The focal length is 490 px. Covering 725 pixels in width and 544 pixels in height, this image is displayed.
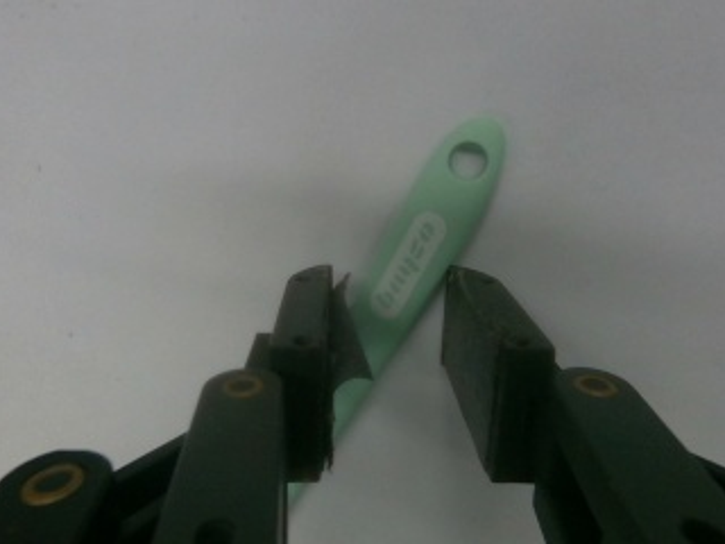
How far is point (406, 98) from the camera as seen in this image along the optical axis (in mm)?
111

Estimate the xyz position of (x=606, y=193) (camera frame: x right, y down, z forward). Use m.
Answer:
(0.052, -0.017, 0.108)

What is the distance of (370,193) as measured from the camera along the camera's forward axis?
11.6 cm

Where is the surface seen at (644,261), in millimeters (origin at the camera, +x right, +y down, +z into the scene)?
(61, -2, 108)

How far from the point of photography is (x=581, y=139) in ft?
0.351

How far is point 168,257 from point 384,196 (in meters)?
0.059

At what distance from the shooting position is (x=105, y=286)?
0.431ft

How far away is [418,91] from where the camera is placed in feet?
0.363

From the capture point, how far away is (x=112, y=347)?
134 mm

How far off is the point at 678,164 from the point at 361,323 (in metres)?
0.076

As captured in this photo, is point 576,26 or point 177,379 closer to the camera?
point 576,26

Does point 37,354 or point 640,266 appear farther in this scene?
point 37,354

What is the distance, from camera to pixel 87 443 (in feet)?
0.460

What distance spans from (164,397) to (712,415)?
0.440 ft

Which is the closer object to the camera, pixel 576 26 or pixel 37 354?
pixel 576 26

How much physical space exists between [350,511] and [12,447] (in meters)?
0.106

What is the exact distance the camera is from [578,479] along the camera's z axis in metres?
0.059
